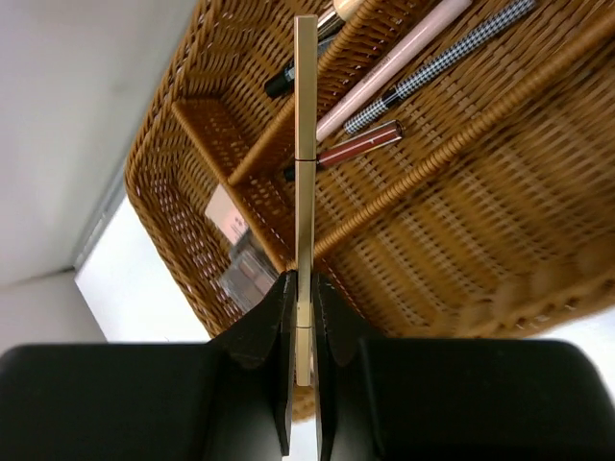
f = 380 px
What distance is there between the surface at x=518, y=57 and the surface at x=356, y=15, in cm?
approx. 9.5 centimeters
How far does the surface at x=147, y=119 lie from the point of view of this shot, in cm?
approx. 33.2 centimeters
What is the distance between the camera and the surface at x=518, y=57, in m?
approx. 0.212 meters
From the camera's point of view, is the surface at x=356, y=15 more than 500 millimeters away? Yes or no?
no
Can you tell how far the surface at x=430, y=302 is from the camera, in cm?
approx. 28.0 centimeters
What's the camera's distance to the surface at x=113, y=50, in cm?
approx. 34.1 centimeters
